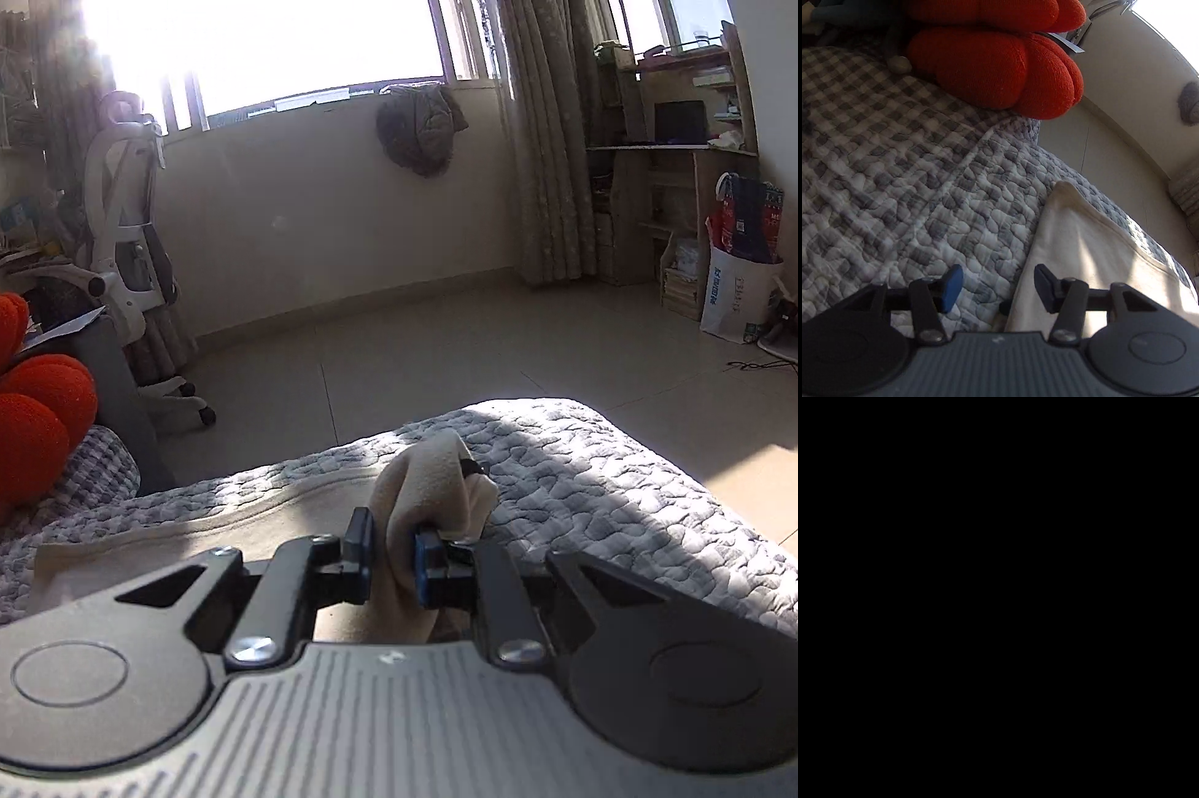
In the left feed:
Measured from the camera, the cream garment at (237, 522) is 31 centimetres away.
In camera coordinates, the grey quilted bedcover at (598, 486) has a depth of 30 centimetres.
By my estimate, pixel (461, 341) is 171 centimetres from the camera.
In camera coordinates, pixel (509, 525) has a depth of 29 centimetres.
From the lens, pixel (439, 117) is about 184 centimetres away.
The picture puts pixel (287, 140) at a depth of 183 centimetres.
